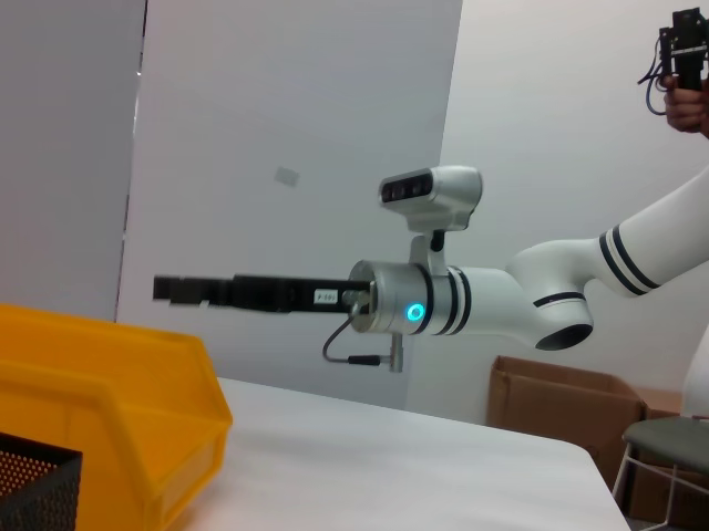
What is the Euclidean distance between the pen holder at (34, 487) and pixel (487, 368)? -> 2.76 meters
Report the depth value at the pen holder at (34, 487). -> 0.28 meters
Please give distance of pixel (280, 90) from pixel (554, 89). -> 2.01 meters
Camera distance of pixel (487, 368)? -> 2.92 meters
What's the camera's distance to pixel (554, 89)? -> 2.63 meters
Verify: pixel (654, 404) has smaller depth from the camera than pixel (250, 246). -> nope
